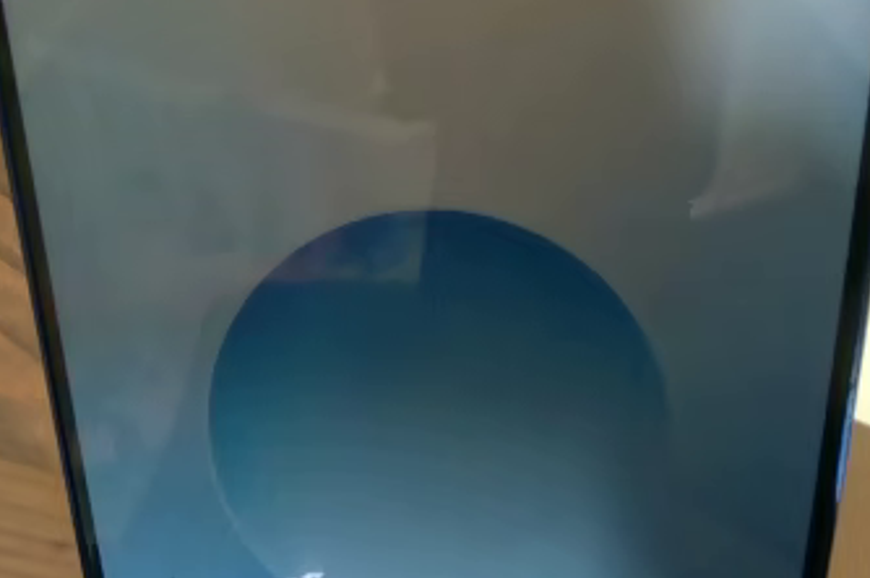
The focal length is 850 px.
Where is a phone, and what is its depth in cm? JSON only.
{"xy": [446, 165], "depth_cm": 7.0}
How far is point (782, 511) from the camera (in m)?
0.078
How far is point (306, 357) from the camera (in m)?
0.077
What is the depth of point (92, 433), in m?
0.081
